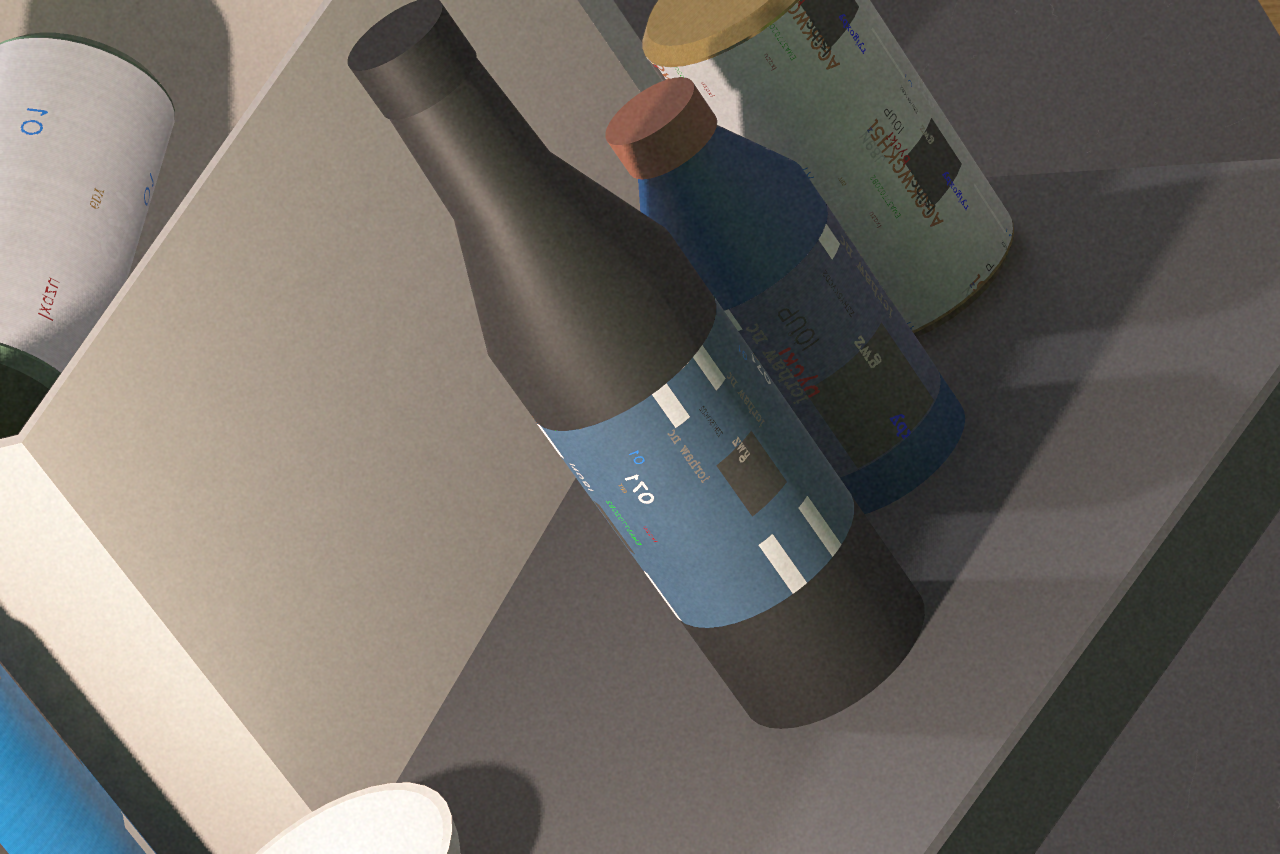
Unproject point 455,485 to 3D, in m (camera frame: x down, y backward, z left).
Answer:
(0.018, -1.566, 0.057)

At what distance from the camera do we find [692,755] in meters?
1.44

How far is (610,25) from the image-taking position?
375.3cm

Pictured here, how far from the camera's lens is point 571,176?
1359 millimetres

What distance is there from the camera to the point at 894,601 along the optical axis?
4.649 ft

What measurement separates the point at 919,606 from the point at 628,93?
0.30 m

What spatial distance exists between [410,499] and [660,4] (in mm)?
170

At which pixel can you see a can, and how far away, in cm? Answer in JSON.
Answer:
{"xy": [848, 136], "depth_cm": 152.0}

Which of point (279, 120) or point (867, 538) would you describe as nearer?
point (867, 538)

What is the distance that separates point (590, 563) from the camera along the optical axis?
156.2cm

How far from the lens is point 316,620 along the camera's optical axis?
4.948ft

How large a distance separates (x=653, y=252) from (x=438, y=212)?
22.9 cm

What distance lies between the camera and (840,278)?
146.4 centimetres

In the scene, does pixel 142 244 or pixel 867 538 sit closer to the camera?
pixel 867 538

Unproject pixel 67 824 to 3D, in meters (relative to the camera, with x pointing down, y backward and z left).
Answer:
(0.114, -1.448, 0.164)

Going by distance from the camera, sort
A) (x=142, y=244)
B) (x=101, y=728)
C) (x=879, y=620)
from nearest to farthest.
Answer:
1. (x=879, y=620)
2. (x=101, y=728)
3. (x=142, y=244)

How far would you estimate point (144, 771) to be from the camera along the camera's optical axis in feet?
4.96

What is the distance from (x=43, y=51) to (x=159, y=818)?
264 millimetres
